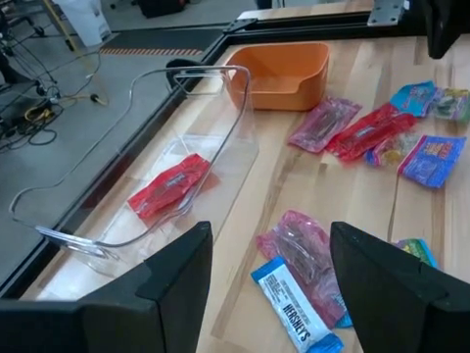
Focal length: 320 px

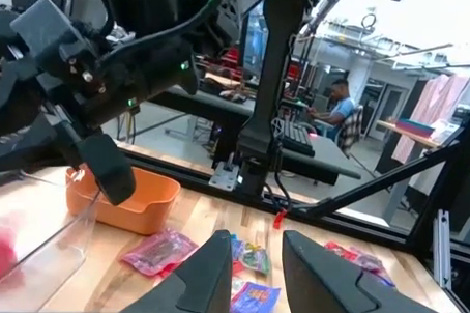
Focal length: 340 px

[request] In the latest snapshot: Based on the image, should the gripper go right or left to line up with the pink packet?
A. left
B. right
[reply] A. left
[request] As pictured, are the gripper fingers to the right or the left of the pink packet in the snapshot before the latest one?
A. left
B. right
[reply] A. left
